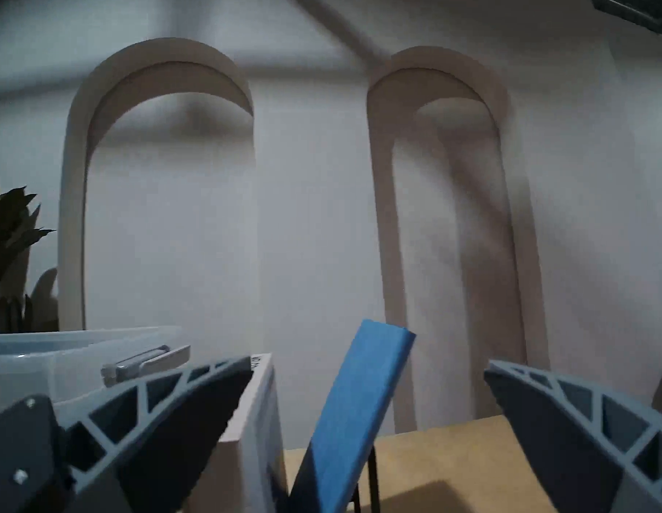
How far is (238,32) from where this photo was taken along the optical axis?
1.538 metres

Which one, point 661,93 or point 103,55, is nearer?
point 103,55

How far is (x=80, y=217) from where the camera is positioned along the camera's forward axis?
150.8 cm

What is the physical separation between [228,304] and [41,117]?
1.147m

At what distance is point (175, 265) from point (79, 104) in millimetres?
827

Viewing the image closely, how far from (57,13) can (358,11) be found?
1.475m

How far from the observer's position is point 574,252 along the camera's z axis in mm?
1590

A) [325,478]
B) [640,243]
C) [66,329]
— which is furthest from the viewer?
[640,243]

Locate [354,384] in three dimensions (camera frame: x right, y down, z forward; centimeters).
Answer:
(1.9, 11.5, 31.2)

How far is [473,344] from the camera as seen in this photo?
1.674m

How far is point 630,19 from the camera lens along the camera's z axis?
2193 mm

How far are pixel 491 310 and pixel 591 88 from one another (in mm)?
1427

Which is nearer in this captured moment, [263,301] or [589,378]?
[263,301]

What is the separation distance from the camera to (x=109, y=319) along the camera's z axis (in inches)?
58.86

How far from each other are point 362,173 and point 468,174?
0.649 m

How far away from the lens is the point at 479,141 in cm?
182.1

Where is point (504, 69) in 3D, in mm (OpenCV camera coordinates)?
(886, -979, 1680)

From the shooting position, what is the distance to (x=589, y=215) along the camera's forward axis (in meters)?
1.628

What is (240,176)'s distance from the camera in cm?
163.6

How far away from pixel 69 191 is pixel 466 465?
1706 millimetres

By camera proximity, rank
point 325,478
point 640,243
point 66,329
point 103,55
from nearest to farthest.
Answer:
point 325,478, point 66,329, point 103,55, point 640,243

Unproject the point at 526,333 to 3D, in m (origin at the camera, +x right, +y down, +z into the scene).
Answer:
(0.990, 0.395, 1.675)

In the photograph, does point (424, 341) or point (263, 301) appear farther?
point (424, 341)
